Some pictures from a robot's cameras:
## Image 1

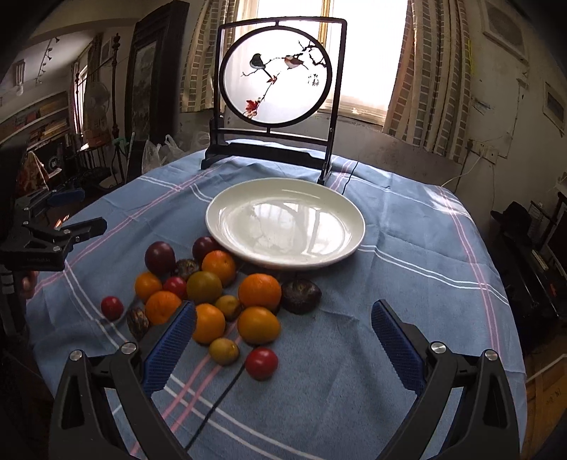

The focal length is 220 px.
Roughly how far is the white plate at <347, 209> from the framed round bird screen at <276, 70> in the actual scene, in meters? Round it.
About 0.40 meters, straight-line.
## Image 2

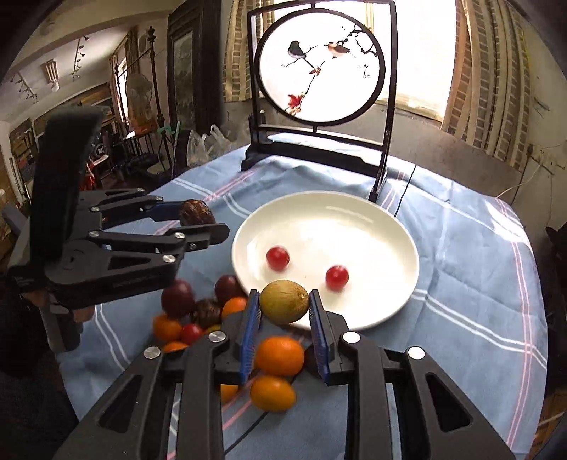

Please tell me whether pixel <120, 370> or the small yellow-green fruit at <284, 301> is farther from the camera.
Pixel <120, 370>, I'd say.
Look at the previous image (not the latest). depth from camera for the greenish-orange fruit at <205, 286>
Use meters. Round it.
It's about 0.21 meters away.
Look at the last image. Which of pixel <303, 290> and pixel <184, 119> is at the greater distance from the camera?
That would be pixel <184, 119>.
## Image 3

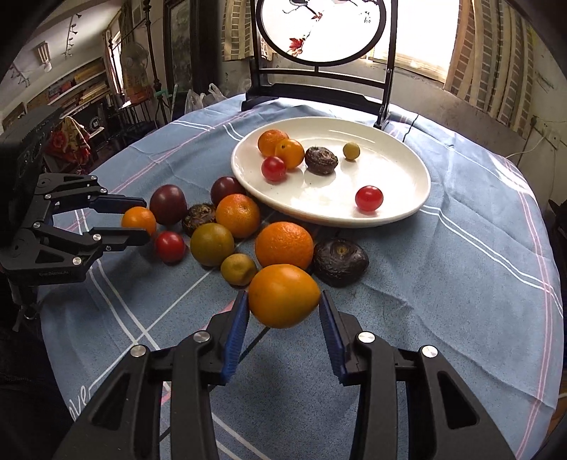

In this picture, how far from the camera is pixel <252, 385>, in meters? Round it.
Maybe 0.12 meters.
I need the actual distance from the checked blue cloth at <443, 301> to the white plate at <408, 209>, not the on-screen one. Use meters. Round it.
approx 0.09 meters
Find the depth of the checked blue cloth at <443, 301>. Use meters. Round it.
It's about 0.15 meters away.
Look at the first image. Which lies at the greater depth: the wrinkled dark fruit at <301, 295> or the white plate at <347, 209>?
The white plate, it's more distant.
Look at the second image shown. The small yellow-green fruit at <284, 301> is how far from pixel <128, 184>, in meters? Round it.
Straight line: 3.10 meters.
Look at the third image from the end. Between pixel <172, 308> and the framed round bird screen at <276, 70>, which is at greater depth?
The framed round bird screen at <276, 70> is the more distant one.
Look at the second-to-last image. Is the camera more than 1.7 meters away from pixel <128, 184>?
Yep
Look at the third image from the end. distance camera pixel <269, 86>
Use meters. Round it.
Its depth is about 0.46 meters.
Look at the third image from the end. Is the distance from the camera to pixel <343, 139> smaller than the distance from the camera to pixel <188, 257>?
Nope
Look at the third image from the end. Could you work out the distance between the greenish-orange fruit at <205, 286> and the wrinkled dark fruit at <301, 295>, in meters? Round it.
About 0.10 meters, straight-line.
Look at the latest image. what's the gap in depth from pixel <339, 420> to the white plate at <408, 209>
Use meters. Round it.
0.08 meters, approximately.
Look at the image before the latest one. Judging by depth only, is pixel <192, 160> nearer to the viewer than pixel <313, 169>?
Nope
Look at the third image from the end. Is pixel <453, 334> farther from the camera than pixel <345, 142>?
Nope
